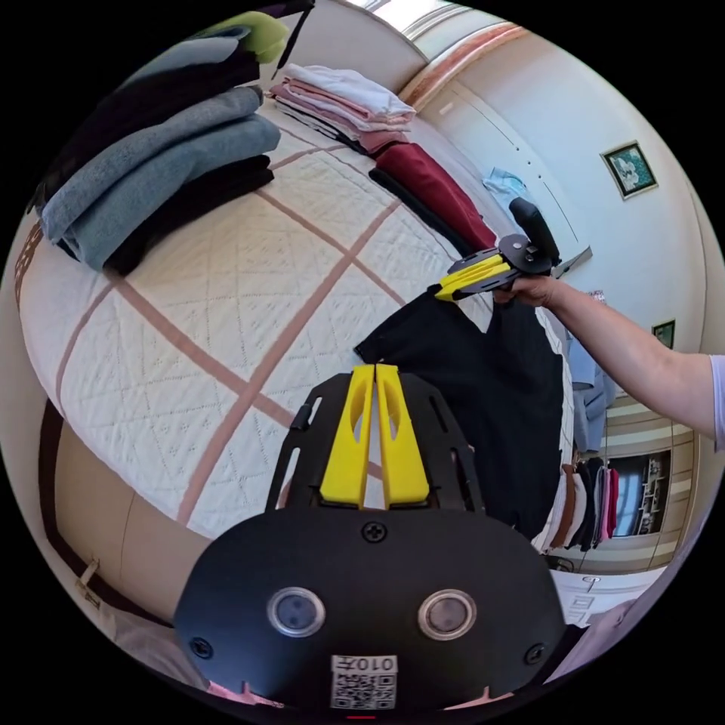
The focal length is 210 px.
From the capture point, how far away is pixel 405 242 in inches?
13.19

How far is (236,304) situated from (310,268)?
0.10 meters

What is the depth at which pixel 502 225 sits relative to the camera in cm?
83.4

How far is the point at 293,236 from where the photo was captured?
0.23m

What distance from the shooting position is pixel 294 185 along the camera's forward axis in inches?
9.70

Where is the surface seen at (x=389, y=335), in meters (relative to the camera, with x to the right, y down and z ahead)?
(0.030, -0.041, 0.258)

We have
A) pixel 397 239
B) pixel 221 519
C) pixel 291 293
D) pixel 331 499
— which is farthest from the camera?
pixel 397 239

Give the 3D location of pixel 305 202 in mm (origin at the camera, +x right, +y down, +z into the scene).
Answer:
(-88, -247, 250)

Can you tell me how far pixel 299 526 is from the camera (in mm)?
47

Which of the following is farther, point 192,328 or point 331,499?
point 192,328

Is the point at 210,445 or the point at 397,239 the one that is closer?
the point at 210,445

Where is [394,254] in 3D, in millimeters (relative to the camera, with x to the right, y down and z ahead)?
(49, -186, 314)

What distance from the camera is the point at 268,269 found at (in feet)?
0.68

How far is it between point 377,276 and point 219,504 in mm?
326

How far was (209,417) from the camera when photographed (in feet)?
0.51

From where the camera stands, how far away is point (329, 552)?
0.04m

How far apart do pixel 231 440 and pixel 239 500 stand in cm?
5.8

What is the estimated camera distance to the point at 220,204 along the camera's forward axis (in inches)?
7.27

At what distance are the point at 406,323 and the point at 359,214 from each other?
206 millimetres

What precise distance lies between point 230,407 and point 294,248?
19.4 cm

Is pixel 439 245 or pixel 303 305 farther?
pixel 439 245

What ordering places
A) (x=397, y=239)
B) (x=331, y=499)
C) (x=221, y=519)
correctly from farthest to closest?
(x=397, y=239), (x=221, y=519), (x=331, y=499)

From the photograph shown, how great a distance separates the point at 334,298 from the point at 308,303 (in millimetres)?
34
